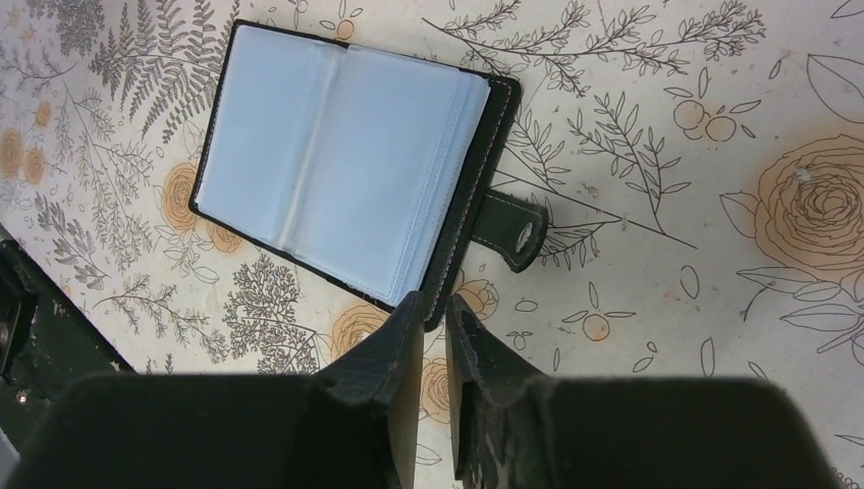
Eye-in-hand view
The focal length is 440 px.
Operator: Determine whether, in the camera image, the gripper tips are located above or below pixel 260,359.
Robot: above
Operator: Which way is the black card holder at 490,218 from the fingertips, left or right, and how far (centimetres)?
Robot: right by 2.2
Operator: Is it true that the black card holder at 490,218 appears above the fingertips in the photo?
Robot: yes
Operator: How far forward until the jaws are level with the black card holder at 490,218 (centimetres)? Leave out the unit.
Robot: 3.6
